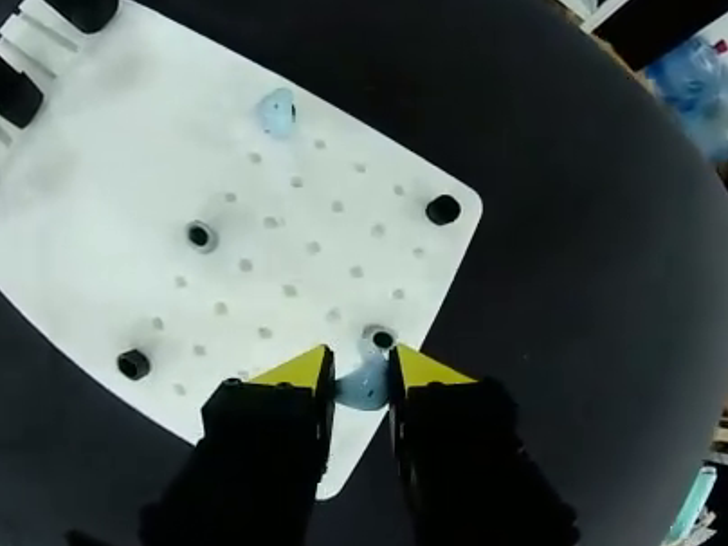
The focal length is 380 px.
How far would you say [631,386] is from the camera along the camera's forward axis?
197 millimetres

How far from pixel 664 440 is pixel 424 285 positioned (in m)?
0.247

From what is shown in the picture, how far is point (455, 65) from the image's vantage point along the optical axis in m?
0.181

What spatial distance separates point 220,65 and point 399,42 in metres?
0.094

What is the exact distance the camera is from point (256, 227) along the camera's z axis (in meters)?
0.148

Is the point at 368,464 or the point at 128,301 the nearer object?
the point at 128,301

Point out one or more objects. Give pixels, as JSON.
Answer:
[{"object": "small blue earbud", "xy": [357, 386]}]

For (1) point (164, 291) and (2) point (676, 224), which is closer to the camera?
(1) point (164, 291)

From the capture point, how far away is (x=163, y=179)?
0.139 m

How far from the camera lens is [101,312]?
13.2cm

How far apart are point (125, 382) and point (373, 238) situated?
12.4 cm

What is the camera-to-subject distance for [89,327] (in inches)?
5.11

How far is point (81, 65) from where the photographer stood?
0.423 ft

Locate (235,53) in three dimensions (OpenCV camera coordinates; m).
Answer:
(-0.061, -0.100, 0.148)

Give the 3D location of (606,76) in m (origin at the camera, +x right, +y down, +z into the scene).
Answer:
(0.178, -0.136, 0.209)

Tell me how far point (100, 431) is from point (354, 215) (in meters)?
0.155

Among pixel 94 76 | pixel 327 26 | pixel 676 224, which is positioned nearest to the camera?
pixel 94 76

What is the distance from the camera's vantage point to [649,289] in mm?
204
